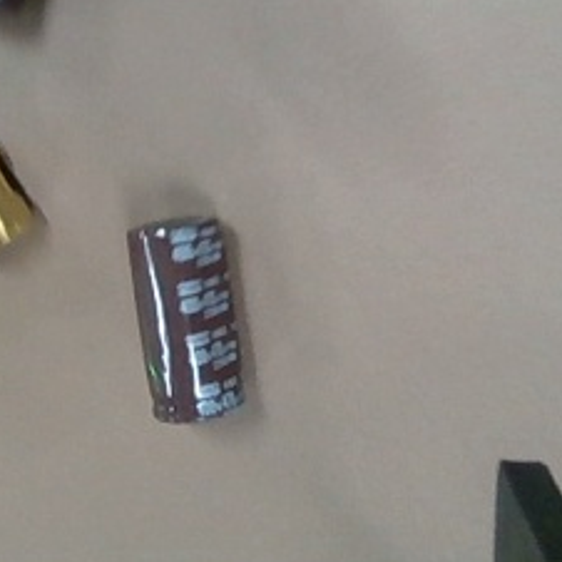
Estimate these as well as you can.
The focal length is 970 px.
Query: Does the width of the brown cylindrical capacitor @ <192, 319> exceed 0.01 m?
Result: yes
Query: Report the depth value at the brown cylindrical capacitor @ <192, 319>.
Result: 0.298 m
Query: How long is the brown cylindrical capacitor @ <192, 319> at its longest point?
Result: 0.063 m
